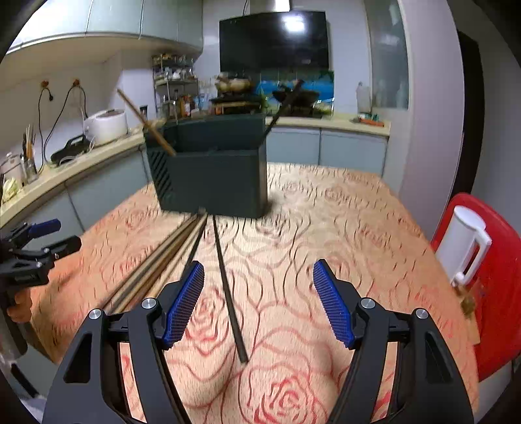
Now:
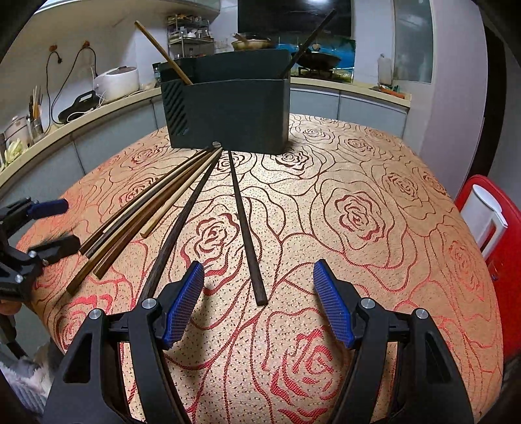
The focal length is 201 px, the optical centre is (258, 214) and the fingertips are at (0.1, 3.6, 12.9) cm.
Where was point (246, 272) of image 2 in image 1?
[231, 338]
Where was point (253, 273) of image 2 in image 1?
[237, 339]
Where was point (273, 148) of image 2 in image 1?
[253, 213]
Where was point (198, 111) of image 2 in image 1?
[183, 180]
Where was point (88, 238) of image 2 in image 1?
[99, 306]
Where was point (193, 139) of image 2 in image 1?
[180, 204]
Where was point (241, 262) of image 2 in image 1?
[227, 331]
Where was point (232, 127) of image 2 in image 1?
[214, 196]
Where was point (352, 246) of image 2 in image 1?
[318, 310]
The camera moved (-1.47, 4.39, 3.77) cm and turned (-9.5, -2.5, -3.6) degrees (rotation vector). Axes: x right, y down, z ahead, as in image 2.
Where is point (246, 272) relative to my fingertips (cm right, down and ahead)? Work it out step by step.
In image 1: (231, 338)
Lens distortion: too large to triangulate
Depth by eye ≈ 13.9 cm
Right of the camera = (x - centre x) × depth / focal length = (246 - 258) × 13.9 / 201 = -0.8 cm
Down from the camera = (y - centre y) × depth / focal length = (272 - 214) × 13.9 / 201 = 4.0 cm
From the fingertips = (right, down, depth) - fingertips = (-0.8, 4.0, 13.9) - (0.1, 3.6, 12.9) = (-0.9, 0.4, 1.0) cm
Between the fingers? maybe
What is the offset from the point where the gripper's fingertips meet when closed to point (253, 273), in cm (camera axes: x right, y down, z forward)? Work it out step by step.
In image 1: (237, 339)
Lens distortion: too large to triangulate
Depth by eye ≈ 13.6 cm
Right of the camera = (x - centre x) × depth / focal length = (253 - 258) × 13.6 / 201 = -0.3 cm
Down from the camera = (y - centre y) × depth / focal length = (273 - 214) × 13.6 / 201 = 4.0 cm
From the fingertips = (right, down, depth) - fingertips = (-0.3, 4.0, 13.6) - (0.1, 3.6, 12.9) = (-0.4, 0.4, 0.7) cm
Between the fingers? maybe
